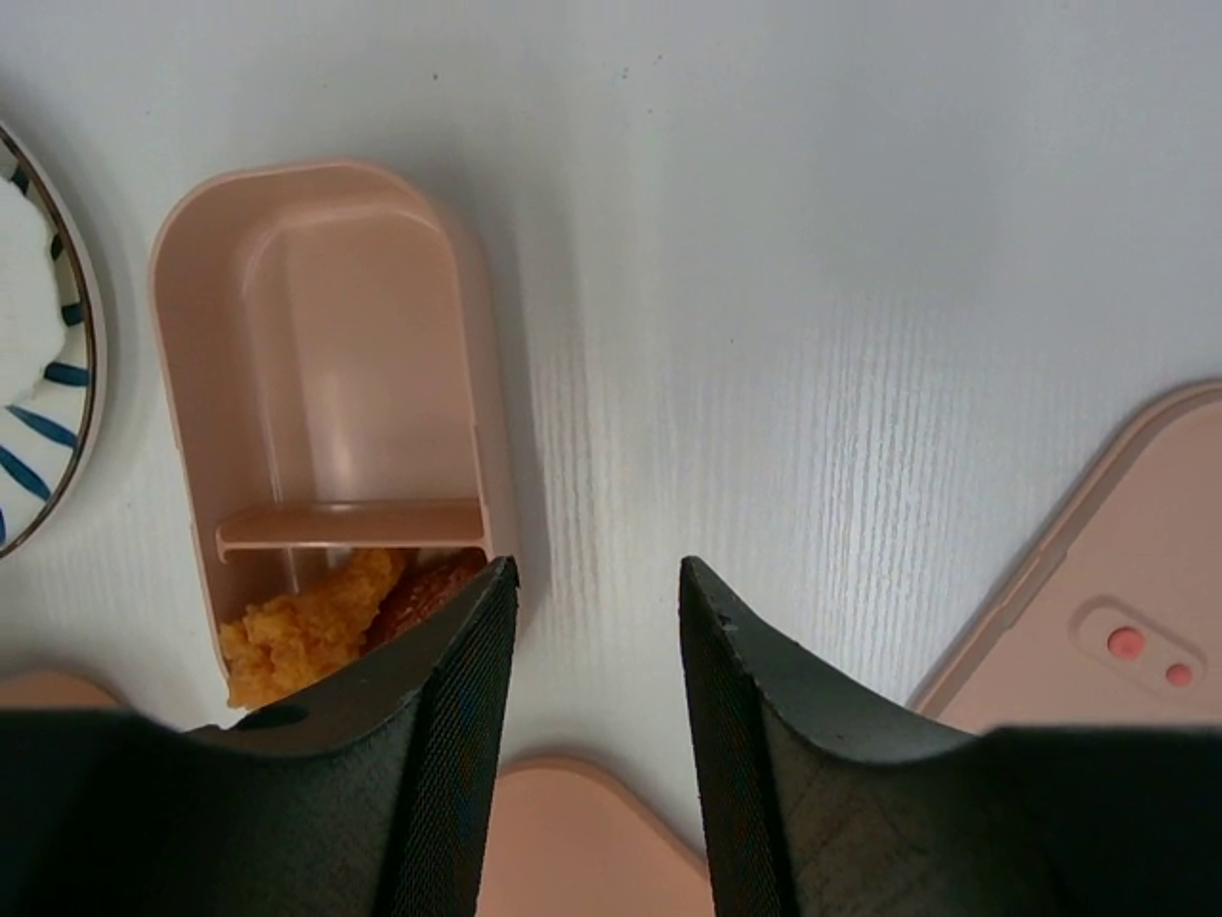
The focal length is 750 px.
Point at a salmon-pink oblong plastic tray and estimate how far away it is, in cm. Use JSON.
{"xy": [325, 306], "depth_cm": 26.5}
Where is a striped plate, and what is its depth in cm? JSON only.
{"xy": [44, 428], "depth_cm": 28.2}
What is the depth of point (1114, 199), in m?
0.232
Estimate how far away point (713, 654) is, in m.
0.101
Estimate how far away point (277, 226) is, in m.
0.258
